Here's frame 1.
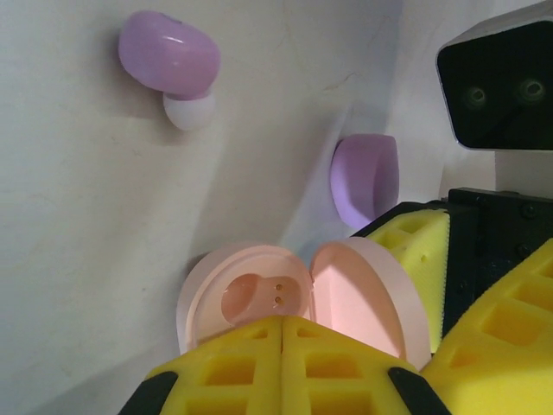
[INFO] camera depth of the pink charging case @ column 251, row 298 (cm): 10.2
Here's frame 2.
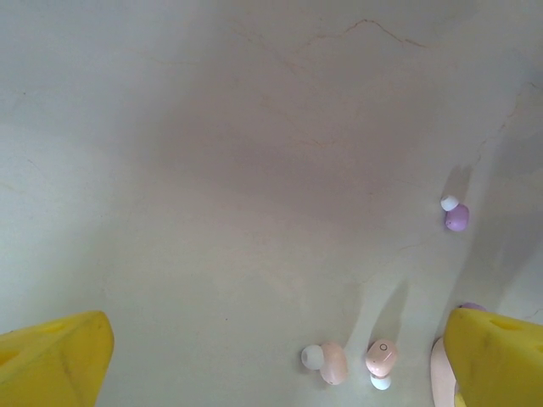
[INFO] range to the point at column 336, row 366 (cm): 17.2
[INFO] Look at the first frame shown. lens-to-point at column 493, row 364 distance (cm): 6.9
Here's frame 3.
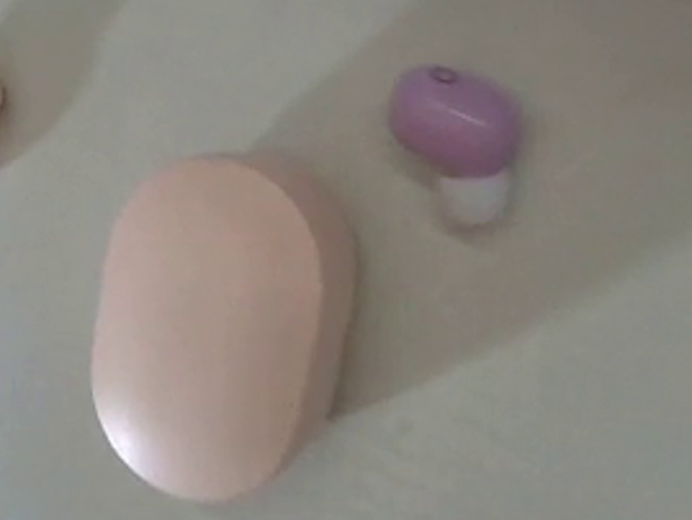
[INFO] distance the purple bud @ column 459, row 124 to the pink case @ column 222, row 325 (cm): 5.0
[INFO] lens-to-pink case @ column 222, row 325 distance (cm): 16.5
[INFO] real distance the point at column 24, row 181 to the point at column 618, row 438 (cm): 12.4
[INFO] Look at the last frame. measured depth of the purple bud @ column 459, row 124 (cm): 15.8
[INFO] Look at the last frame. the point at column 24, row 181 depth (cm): 20.4
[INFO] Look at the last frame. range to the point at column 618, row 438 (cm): 17.0
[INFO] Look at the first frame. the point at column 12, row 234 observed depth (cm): 5.9
